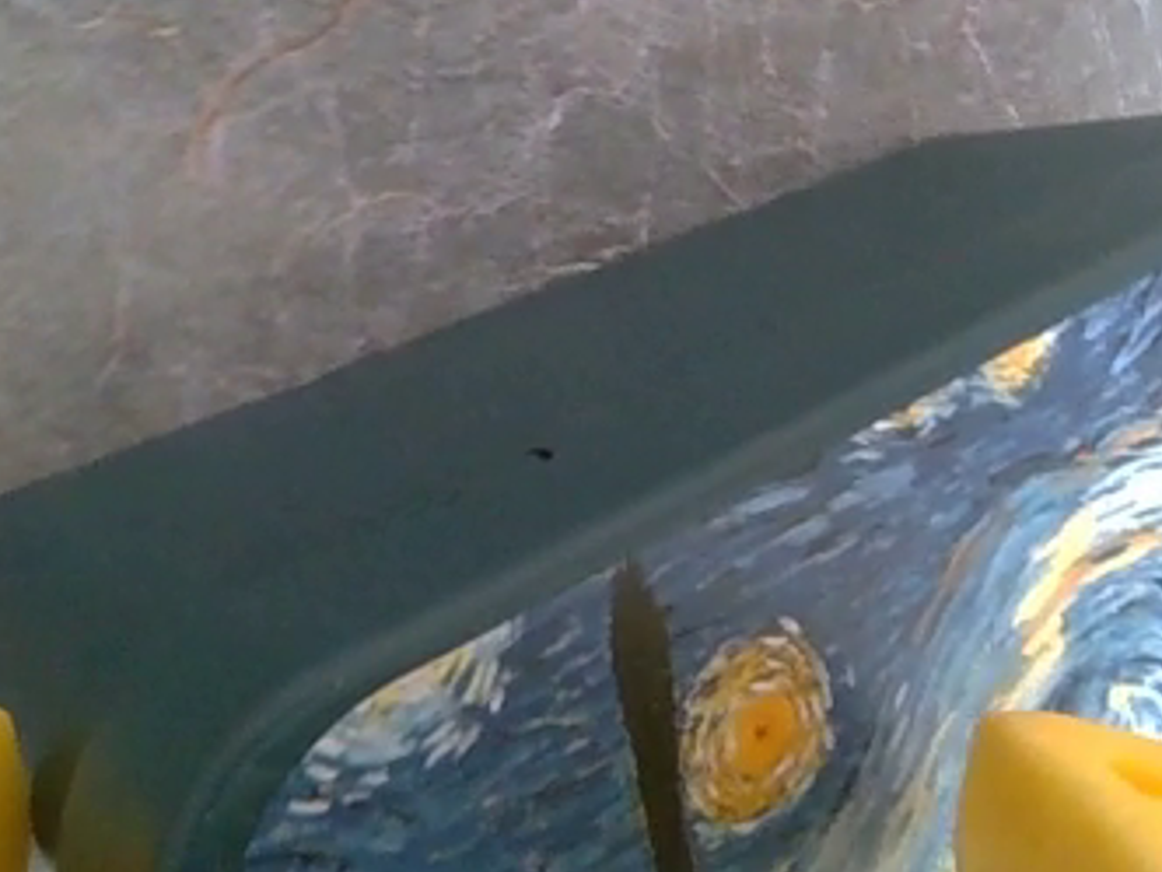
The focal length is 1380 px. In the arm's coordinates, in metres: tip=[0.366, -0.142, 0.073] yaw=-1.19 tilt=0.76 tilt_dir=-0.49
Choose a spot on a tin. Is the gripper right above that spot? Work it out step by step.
Tin: at (526, 478)
Spot straight below the gripper: (490, 775)
Offset right in the image ≈ 0.004 m
Offset up in the image ≈ 0.020 m
Image right, in the arm's axes = (cos(yaw), sin(yaw)) = (cos(-1.19), sin(-1.19)) = (0.372, -0.928)
Image up, in the arm's axes = (-sin(yaw), cos(yaw)) = (0.928, 0.372)
Move = offset right × image right + offset up × image up = 0.004 × (0.372, -0.928) + 0.020 × (0.928, 0.372) = (0.020, 0.004) m
New position = tip + move = (0.366, -0.142) + (0.020, 0.004) = (0.386, -0.138) m
Length of the move = √(0.020² + 0.004²) = 0.02040 m
Lined up (within 0.02 m)? 0.02040 ≥ 0.02, so no
